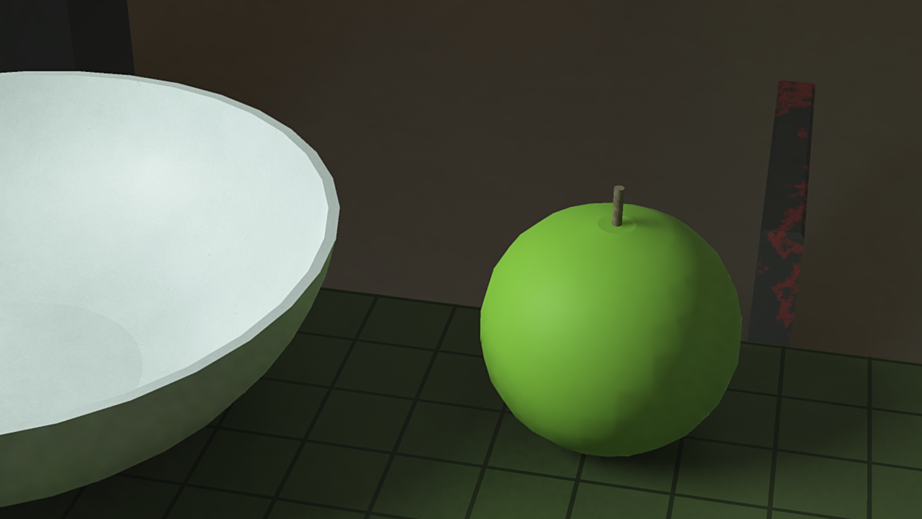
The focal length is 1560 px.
Give me the range from the camera to the spot at (632, 244). Answer: Roughly 0.378 m.
Give me the range from the camera to the spot at (243, 326). Answer: Roughly 0.429 m.
Give me the range from the camera to the spot at (155, 70). Answer: Roughly 2.543 m.
Give me the range from the camera to the spot at (221, 308). Answer: Roughly 0.442 m.
Give me the range from the camera to the spot at (170, 455). Answer: Roughly 0.404 m.
Give me the range from the camera to the spot at (117, 374). Answer: Roughly 0.428 m.
Please report the distance between the lens and the spot at (279, 296). Answer: Roughly 0.424 m.
